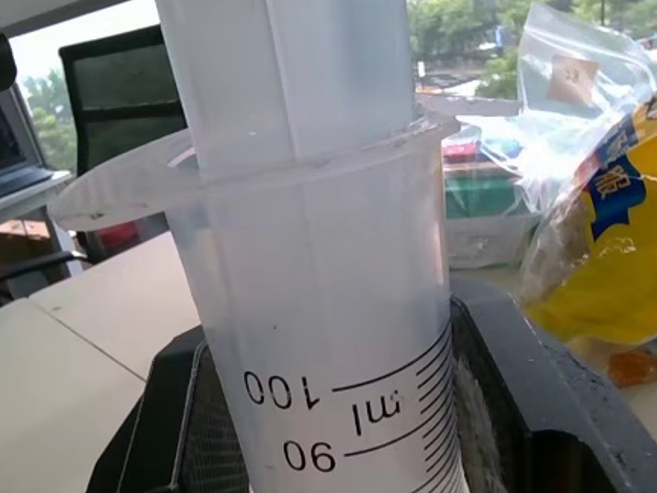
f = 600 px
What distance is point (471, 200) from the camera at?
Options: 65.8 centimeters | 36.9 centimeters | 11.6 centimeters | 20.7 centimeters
36.9 centimeters
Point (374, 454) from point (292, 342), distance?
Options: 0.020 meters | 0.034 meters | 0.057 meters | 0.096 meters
0.020 meters
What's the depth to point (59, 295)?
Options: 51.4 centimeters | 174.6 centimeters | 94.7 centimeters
51.4 centimeters
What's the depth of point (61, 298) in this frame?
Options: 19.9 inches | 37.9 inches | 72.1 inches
19.9 inches
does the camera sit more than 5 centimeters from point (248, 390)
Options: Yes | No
Yes
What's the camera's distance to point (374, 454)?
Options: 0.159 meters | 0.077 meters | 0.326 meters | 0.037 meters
0.077 meters
